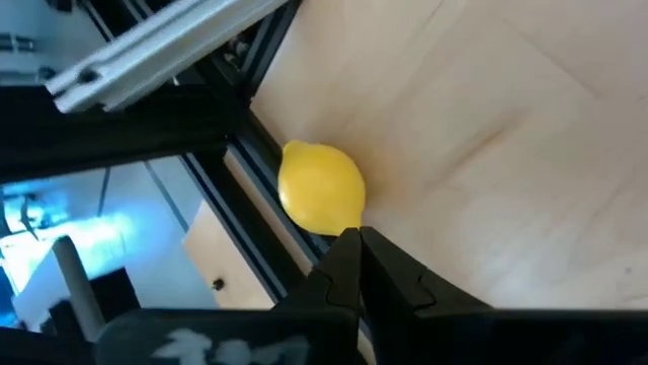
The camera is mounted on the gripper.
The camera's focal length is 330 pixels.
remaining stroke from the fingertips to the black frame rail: 10.7 centimetres.
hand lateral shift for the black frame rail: Left: 5.8 centimetres.
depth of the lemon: 16.5 centimetres.
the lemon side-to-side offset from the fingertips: Left: 1.3 centimetres.
